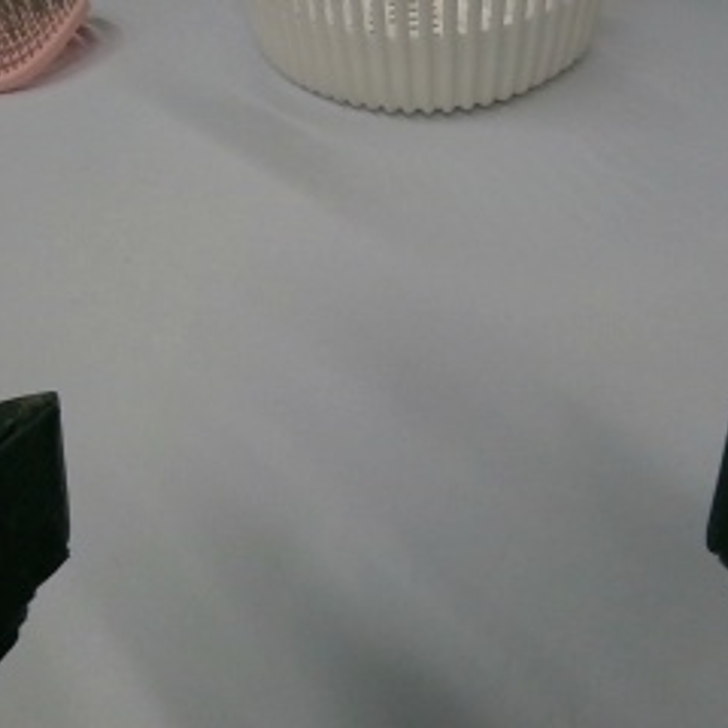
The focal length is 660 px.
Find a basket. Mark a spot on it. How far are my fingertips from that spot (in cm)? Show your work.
Where the fingertips would meet: at (372, 402), depth ≈ 11.2 cm
Basket: at (423, 47), depth ≈ 22.2 cm
Ahead = object depth - fingertip depth = 22.2 - 11.2 = 11.0 cm
Right of the fingertips ≈ 2.6 cm
Down from the fingertips ≈ -11.4 cm
Total distance = sqrt(ahead^2 + right^2 + down^2) = sqrt(11.0^2 + 2.6^2 + (-11.4)^2) = 16.1 cm
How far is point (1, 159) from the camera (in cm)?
27.1
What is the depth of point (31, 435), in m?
0.076
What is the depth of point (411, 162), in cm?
23.0
